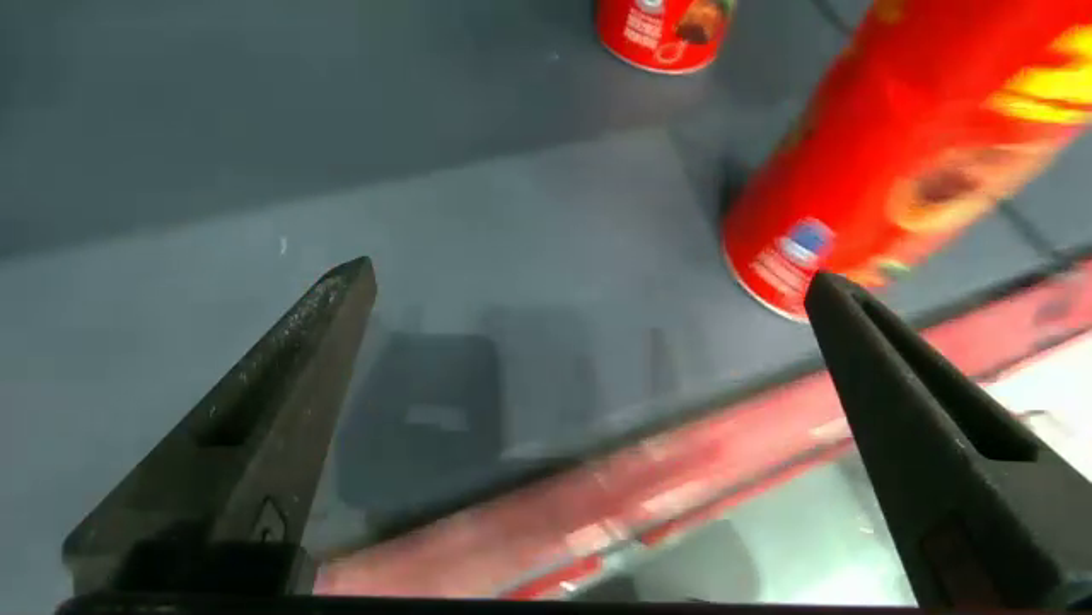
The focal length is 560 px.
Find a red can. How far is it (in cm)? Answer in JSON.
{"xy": [661, 33], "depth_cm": 26.6}
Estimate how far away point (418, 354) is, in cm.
19.7
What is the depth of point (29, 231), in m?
0.20
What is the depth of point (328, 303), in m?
0.11
